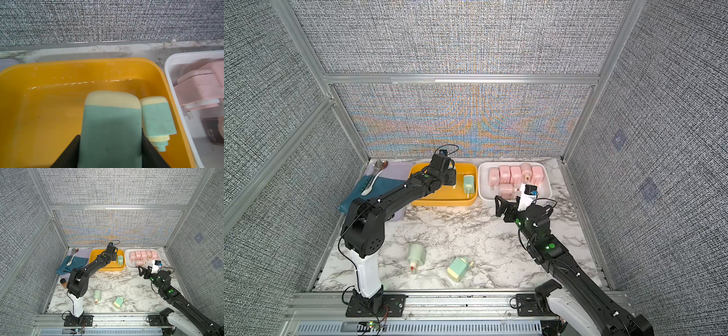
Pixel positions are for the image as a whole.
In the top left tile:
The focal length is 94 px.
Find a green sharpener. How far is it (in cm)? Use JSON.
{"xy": [110, 123], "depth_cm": 7.7}
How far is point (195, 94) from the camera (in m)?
0.196
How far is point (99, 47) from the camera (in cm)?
31.2
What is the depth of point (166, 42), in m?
0.338
